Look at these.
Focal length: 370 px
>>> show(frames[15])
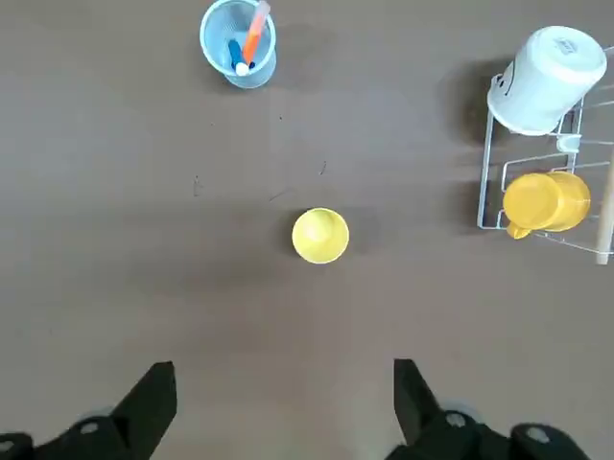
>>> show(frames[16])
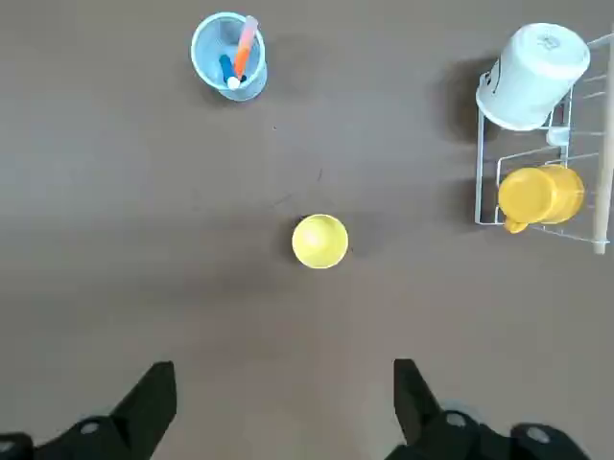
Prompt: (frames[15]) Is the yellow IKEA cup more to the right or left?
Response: Right.

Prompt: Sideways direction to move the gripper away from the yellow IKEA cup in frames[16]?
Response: Left.

